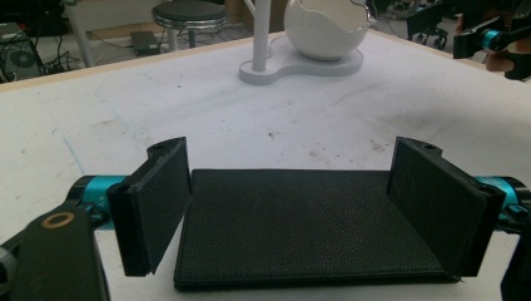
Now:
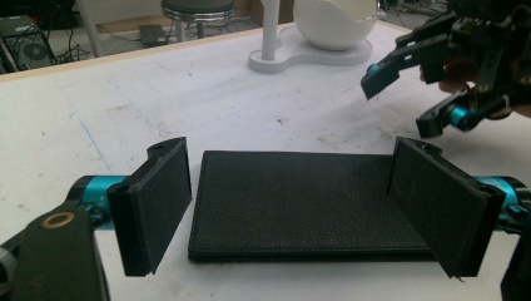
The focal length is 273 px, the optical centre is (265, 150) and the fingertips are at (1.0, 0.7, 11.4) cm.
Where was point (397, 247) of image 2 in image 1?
[392, 271]
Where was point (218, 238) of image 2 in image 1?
[206, 266]
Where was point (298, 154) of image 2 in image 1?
[290, 171]
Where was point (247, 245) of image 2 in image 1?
[236, 272]
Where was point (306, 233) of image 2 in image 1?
[297, 258]
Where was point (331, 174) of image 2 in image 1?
[323, 193]
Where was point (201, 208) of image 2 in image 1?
[187, 233]
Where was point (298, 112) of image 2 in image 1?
[290, 125]
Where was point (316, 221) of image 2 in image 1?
[308, 244]
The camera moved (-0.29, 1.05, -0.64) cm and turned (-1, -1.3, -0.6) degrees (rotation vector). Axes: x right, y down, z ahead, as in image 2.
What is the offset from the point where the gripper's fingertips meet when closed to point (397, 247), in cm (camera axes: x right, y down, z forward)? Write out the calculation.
In image 1: (392, 271)
Lens distortion: small
Corrected for the turn = (392, 271) rotated by (1, 1.3, 0.6) degrees = (397, 268)
Shift in y = 268 − 247 = 21 px
Pixels from centre = 268 − 150 = 118 px
Depth = (focal length × move down − pixels from centre × move ahead) ÷ shift = (273 × 1.05 − 118 × (-0.64)) ÷ 21 = (286.65 − (-75.52)) ÷ 21 = 362.17 ÷ 21 = 17.2 cm
Right of the camera = (x − centre x) × depth ÷ focal length = (397 − 265) × 17.2 ÷ 273 = 8.3 cm
Down from the camera = (y − centre y) × depth ÷ focal length = (247 − 150) × 17.2 ÷ 273 = 6.1 cm
From the fingertips = (right, down, depth) − fingertips = (8.3, 6.1, 17.2) − (1.0, 0.7, 11.4) = (7.3, 5.4, 5.8) cm
Is that point where the fingertips would close? no
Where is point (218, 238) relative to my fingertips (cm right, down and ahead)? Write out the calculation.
In image 1: (206, 266)
Lens distortion: small
Corrected for the turn = (206, 266) rotated by (1, 1.3, 0.6) degrees = (212, 259)
Shift in y = 259 − 238 = 21 px
Pixels from centre = 259 − 150 = 109 px
Depth = (focal length × move down − pixels from centre × move ahead) ÷ shift = (273 × 1.05 − 109 × (-0.64)) ÷ 21 = (286.65 − (-69.76)) ÷ 21 = 356.41 ÷ 21 = 17.0 cm
Right of the camera = (x − centre x) × depth ÷ focal length = (218 − 265) × 17.0 ÷ 273 = -2.9 cm
Down from the camera = (y − centre y) × depth ÷ focal length = (238 − 150) × 17.0 ÷ 273 = 5.5 cm
From the fingertips = (right, down, depth) − fingertips = (-2.9, 5.5, 17.0) − (1.0, 0.7, 11.4) = (-3.9, 4.8, 5.6) cm
Is that point where the fingertips would close? no
